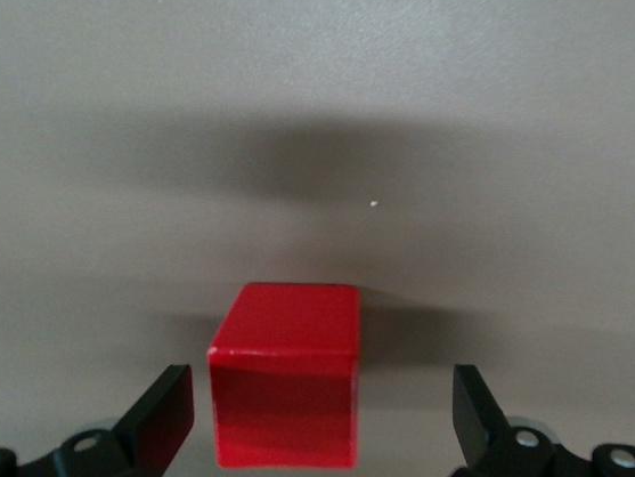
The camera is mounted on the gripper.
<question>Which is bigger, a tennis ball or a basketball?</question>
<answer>A basketball</answer>
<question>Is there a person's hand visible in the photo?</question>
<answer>No, there isn't.</answer>
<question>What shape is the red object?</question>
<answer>A cube-like block</answer>
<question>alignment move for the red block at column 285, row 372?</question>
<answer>left by 1.1 centimetres, up by 1.0 centimetres</answer>
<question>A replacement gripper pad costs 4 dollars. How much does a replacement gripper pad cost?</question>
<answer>4 dollars</answer>
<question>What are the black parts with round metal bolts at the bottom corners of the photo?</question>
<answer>They are the fingers of a gripper.</answer>
